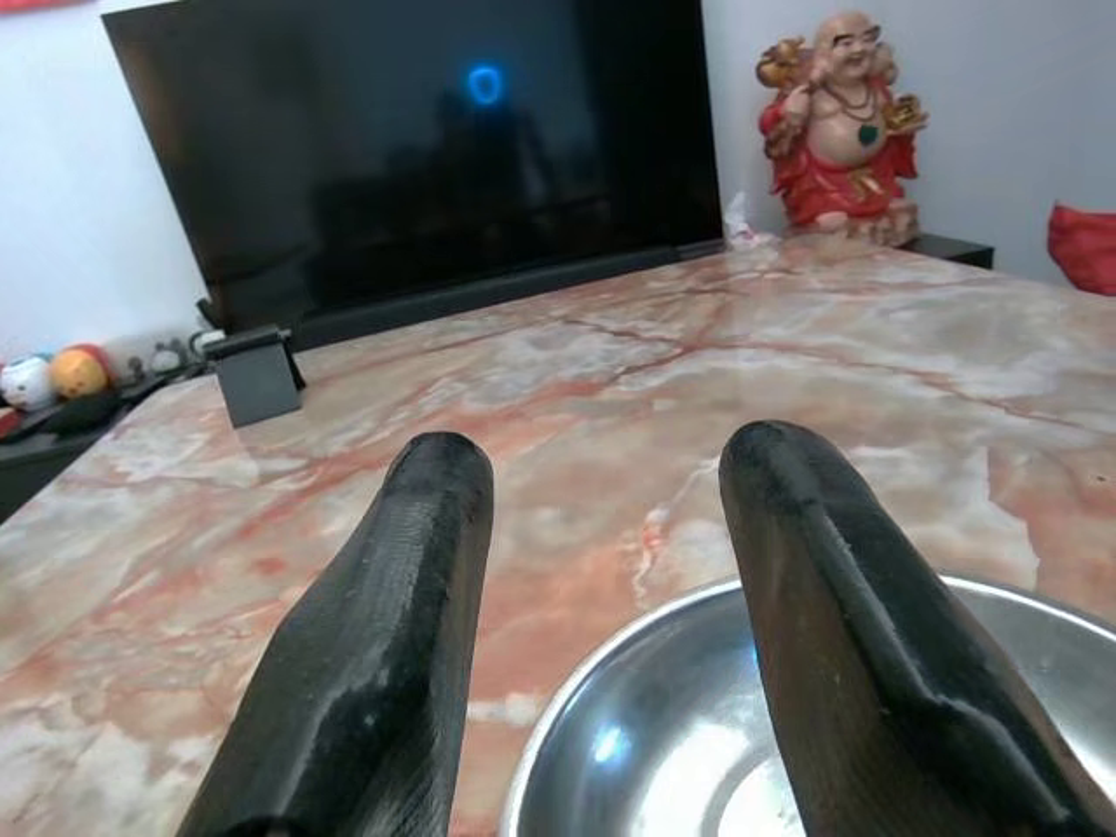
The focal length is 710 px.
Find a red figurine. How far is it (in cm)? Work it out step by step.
Position in the image: (846, 126)
Edge pixels: (759, 125), (919, 130)
Size in the image = √((919 - 759)² + (130 - 125)²) = 160 px
Actual size ≈ 31.4 cm
Distance from the camera = focal length × actual size / size in the image = 710 × 31.4 / 160 = 139.3 cm
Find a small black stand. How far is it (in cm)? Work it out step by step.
Position in the image: (255, 374)
Edge pixels: (244, 333), (269, 416)
Size in the image = √((269 - 244)² + (416 - 333)²) = 87 px
Actual size ≈ 8.2 cm
Distance from the camera = focal length × actual size / size in the image = 710 × 8.2 / 87 = 66.9 cm
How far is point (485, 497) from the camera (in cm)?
9.7
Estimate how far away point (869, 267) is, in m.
0.725
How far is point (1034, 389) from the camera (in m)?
0.420
